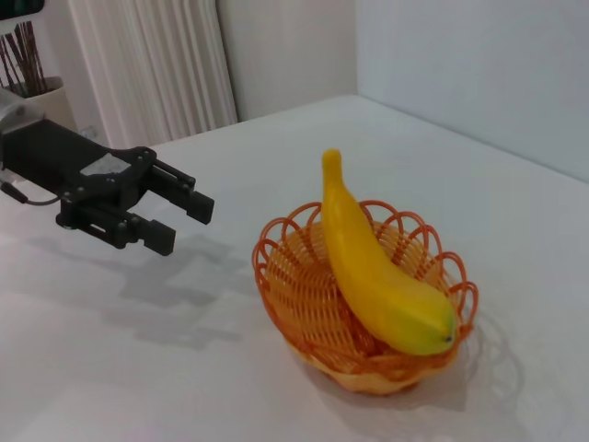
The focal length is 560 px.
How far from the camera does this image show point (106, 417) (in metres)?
0.322

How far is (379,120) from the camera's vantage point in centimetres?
70.8

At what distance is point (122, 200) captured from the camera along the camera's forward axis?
0.367 meters

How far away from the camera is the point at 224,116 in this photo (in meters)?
1.654

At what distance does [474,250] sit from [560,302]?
0.259 ft

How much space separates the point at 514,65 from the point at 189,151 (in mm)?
381

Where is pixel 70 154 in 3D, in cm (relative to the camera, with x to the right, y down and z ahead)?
(-15.4, -4.6, 37.6)

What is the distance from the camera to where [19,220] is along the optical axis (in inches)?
22.64

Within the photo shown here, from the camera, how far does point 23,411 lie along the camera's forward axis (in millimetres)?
335

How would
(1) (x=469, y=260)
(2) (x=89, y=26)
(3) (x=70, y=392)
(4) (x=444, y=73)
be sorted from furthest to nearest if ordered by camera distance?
(2) (x=89, y=26), (4) (x=444, y=73), (1) (x=469, y=260), (3) (x=70, y=392)

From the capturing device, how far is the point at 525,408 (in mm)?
292

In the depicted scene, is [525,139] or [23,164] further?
[525,139]

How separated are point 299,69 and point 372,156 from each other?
2.142 ft

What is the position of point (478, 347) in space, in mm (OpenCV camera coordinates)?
(106, 75, 334)

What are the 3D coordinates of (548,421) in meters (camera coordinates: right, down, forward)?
(0.125, 0.100, 0.283)

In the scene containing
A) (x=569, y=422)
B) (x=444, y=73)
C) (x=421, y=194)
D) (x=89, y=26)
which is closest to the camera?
(x=569, y=422)

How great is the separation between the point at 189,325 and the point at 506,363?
0.677 feet

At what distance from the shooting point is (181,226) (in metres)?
0.519

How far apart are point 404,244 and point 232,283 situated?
0.133m

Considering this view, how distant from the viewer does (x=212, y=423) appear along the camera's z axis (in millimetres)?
309

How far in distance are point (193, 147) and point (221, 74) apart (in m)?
0.943

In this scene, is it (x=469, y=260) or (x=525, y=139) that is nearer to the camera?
(x=469, y=260)

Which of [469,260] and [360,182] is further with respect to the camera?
[360,182]
